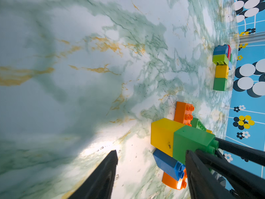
The approach-axis offset between the TCP and the blue brick at <165, 160> is 1.6 in.
The side-to-side move that centers the gripper on the blue brick at <165, 160> is 1.0 in right.
